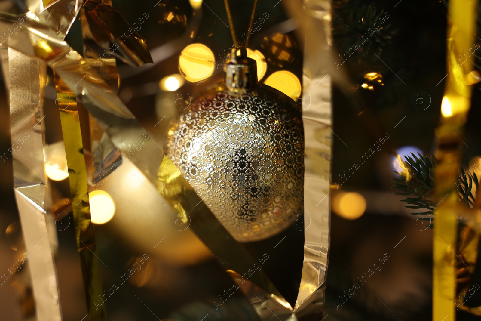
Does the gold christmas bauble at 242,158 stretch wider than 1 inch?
yep

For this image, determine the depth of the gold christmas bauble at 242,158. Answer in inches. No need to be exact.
about 6 inches

